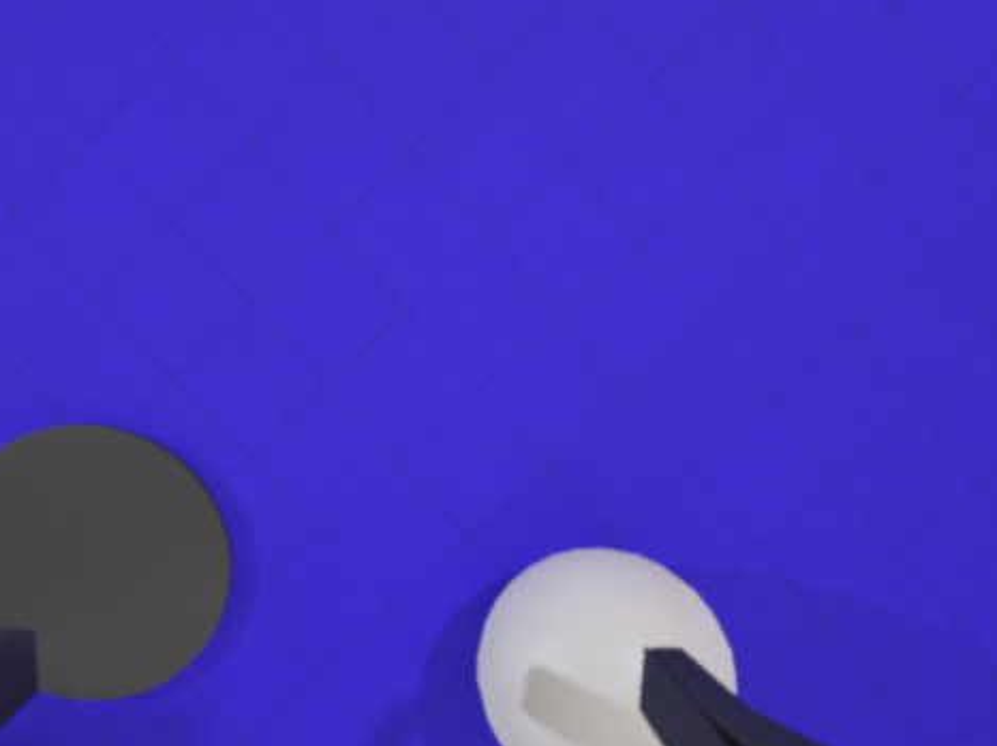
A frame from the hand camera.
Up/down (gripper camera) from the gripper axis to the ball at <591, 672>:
down
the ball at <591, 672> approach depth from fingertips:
38mm
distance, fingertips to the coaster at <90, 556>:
128mm
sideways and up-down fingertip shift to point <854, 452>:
154mm right, 20mm up
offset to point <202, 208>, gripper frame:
50mm left, 94mm up, 100mm forward
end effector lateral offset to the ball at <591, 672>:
53mm right
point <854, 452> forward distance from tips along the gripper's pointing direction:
104mm
